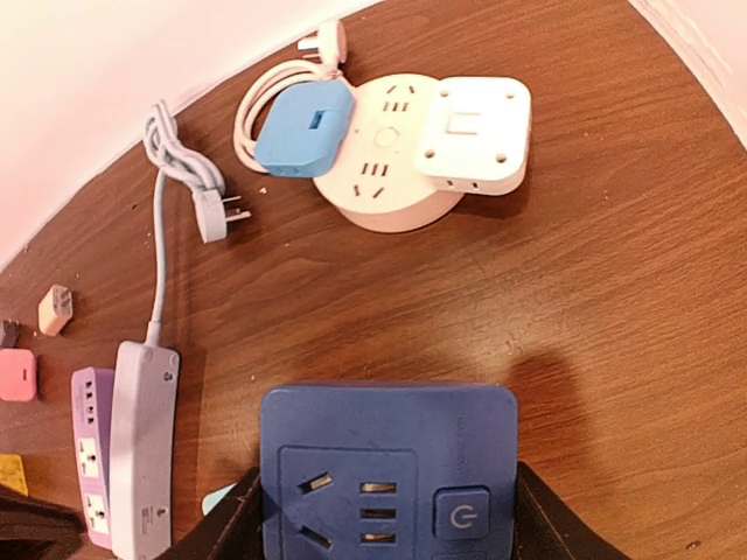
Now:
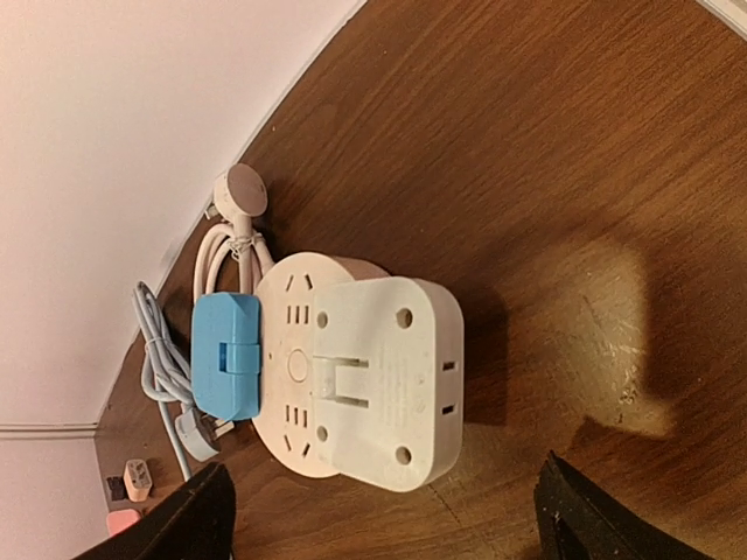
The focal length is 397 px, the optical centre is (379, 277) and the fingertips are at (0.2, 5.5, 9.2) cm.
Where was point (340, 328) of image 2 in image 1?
[460, 98]
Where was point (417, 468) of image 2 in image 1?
[509, 165]
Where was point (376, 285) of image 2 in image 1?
[493, 80]
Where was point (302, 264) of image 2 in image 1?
[407, 79]
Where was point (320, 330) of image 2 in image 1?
[441, 98]
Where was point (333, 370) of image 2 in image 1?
[448, 119]
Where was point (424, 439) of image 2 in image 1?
[517, 150]
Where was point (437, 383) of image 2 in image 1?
[527, 126]
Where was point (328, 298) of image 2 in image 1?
[452, 83]
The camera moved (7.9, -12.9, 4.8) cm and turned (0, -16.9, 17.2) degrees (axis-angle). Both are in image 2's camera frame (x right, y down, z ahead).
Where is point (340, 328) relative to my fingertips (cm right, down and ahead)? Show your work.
Match in image 1: (460, 98)
Lens distortion: too large to triangulate
Depth by eye: about 12.9 cm
Right of the camera = (x - centre x) * depth / focal length = (340 - 379) * 12.9 / 397 = -1.3 cm
Down from the camera = (y - centre y) * depth / focal length = (328 - 277) * 12.9 / 397 = 1.7 cm
Offset = (right, down, depth) - fingertips = (-1.3, 1.7, 12.9) - (0.2, 5.5, 9.2) = (-1.5, -3.8, 3.7) cm
Between the fingers? no
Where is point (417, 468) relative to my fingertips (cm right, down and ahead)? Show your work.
Match in image 1: (509, 165)
Lens distortion: too large to triangulate
Depth by eye: about 10.2 cm
Right of the camera: about 1.1 cm
Down from the camera: about 5.3 cm
Offset = (right, down, depth) - fingertips = (1.1, 5.3, 10.2) - (0.2, 5.5, 9.2) = (0.9, -0.2, 1.0) cm
Between the fingers? maybe
